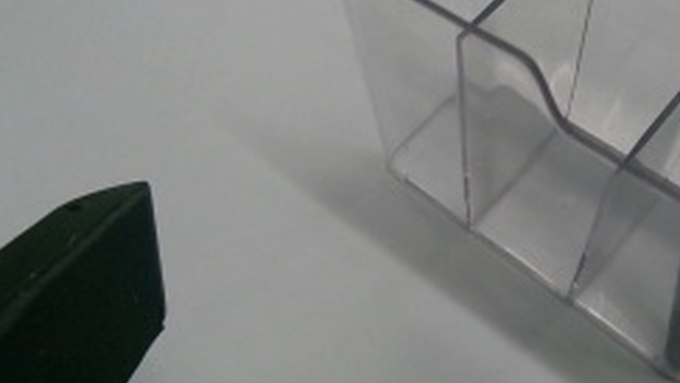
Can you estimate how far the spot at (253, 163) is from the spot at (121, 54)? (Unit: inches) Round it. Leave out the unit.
4
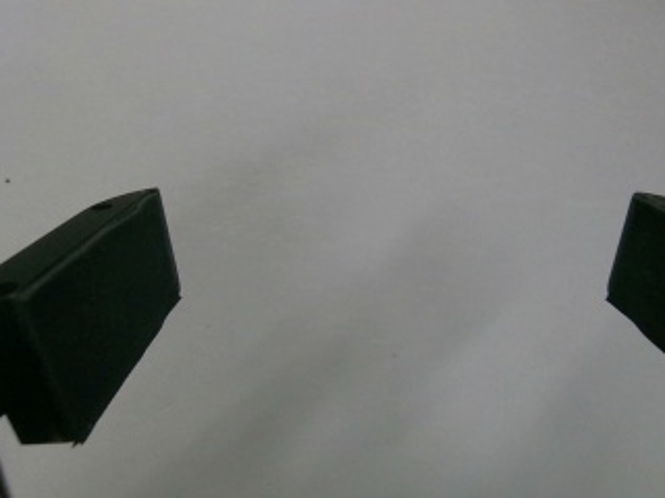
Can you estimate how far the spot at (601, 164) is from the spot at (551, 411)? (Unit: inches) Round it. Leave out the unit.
4
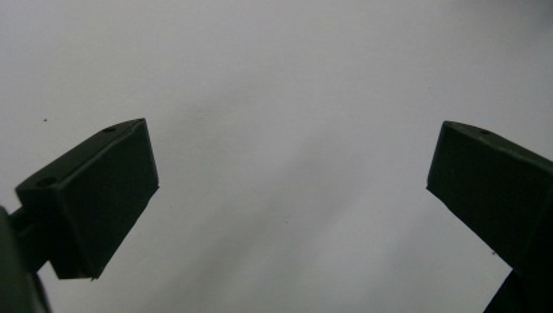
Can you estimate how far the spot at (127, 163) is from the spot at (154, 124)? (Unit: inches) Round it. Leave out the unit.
5
